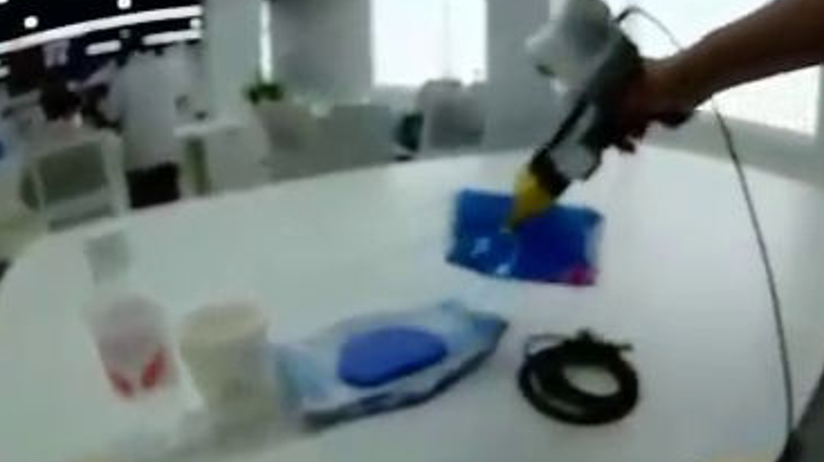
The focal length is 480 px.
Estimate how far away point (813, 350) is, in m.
0.401
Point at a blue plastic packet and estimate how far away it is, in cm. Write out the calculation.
Pixel: (555, 245)
Endpoints: (451, 228), (596, 249)
Apparent span = sqrt((596 - 451)**2 + (249 - 228)**2) = 147 px
Real span ~ 13.0 cm
Depth = focal length * real span / apparent span = 480 * 13.0 / 147 = 42.4 cm
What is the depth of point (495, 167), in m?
1.325
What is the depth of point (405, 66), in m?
4.256
